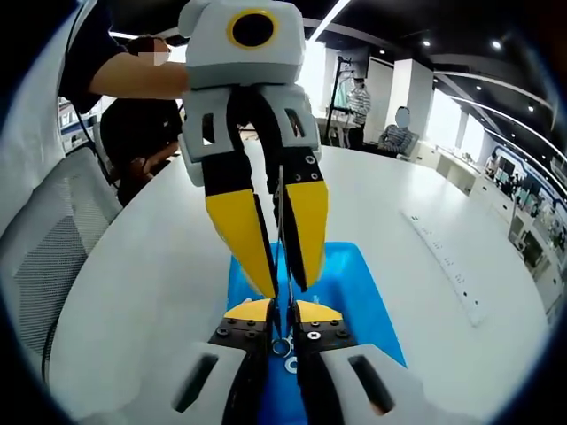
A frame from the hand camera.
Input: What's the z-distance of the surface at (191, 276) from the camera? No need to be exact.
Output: 19 cm
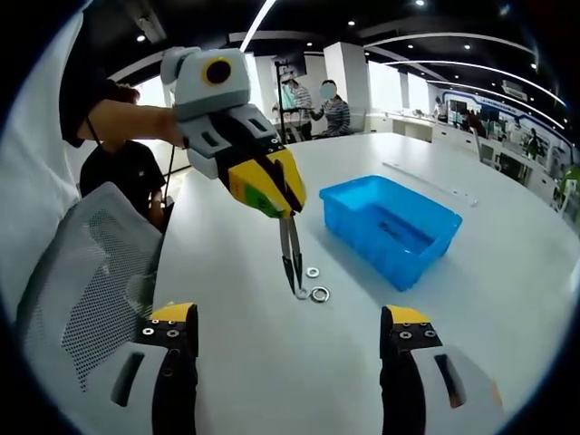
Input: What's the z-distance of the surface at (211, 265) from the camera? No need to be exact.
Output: 23 cm
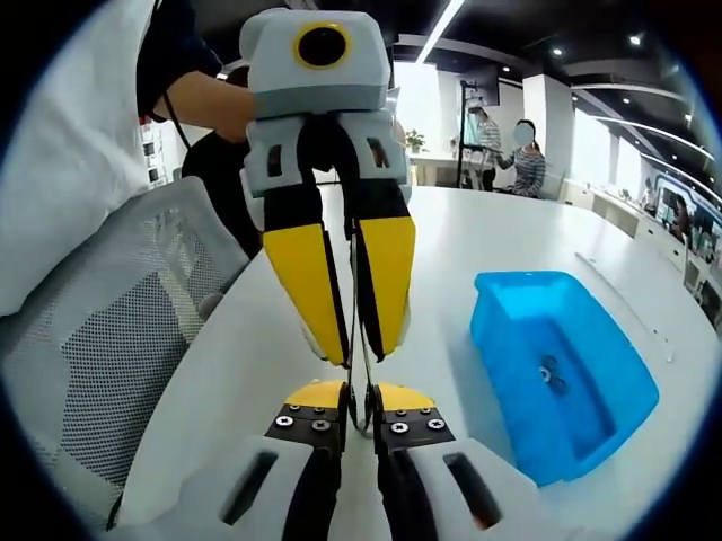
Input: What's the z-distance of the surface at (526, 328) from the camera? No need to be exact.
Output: 19 cm
